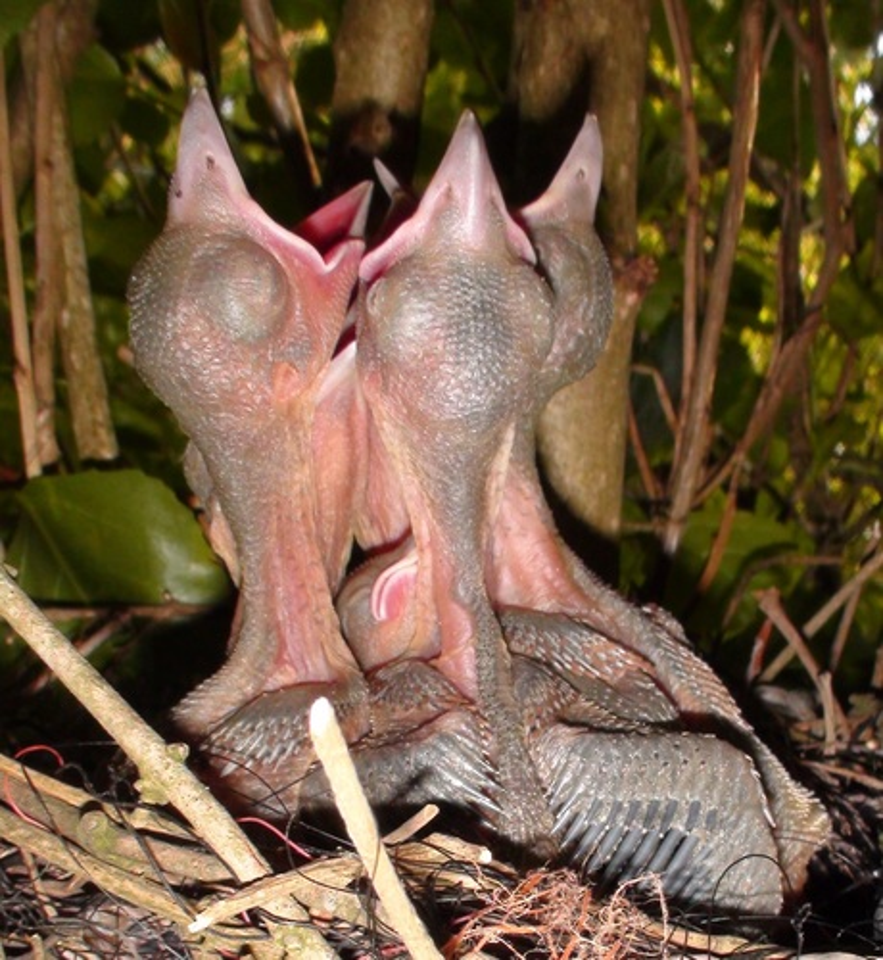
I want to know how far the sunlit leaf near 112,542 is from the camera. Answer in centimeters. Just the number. 36.6
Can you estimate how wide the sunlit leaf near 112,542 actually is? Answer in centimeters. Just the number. 2.5
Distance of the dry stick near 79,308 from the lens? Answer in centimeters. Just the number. 41.1
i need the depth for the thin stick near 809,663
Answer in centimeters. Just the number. 36.2
